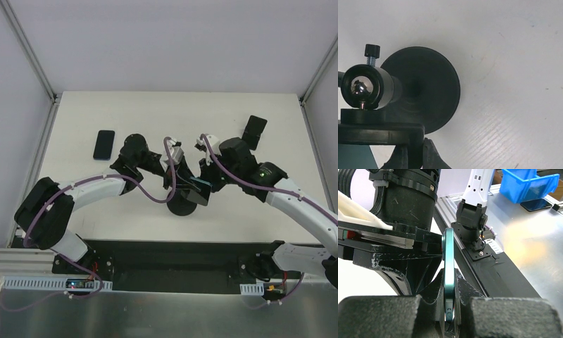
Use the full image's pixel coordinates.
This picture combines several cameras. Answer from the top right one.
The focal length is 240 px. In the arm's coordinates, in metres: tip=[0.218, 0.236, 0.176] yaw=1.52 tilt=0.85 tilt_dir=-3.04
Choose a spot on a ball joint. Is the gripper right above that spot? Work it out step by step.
Ball joint: at (362, 86)
Spot straight below the gripper: (438, 125)
Offset right in the image: about -0.032 m
Offset up in the image: about 0.035 m
Image right, in the arm's axes = (cos(yaw), sin(yaw)) = (cos(1.52), sin(1.52)) = (0.051, 0.999)
Image up, in the arm's axes = (-sin(yaw), cos(yaw)) = (-0.999, 0.051)
Move = offset right * image right + offset up * image up = -0.032 * (0.051, 0.999) + 0.035 * (-0.999, 0.051) = (-0.037, -0.030) m
New position = tip + move = (0.218, 0.236) + (-0.037, -0.030) = (0.181, 0.206) m
Length of the move = sqrt((-0.037)^2 + (-0.030)^2) = 0.048 m
Lined up (within 0.02 m)? 0.048 >= 0.02, so no
